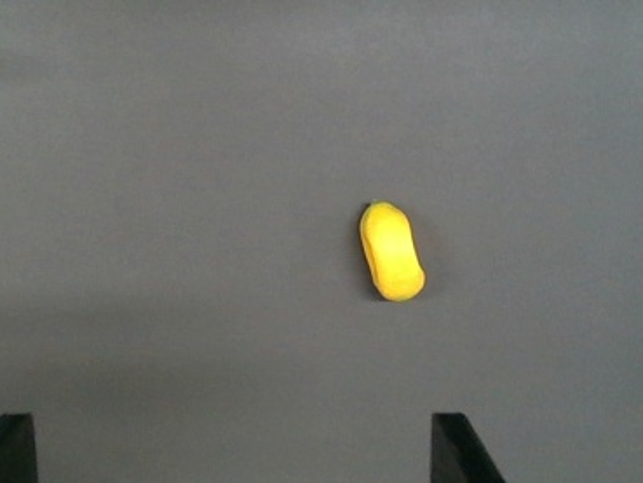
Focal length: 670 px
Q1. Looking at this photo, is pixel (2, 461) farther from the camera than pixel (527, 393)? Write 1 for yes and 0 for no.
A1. 0

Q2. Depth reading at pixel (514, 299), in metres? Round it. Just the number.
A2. 0.62

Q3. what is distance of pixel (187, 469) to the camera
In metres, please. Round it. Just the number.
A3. 0.63

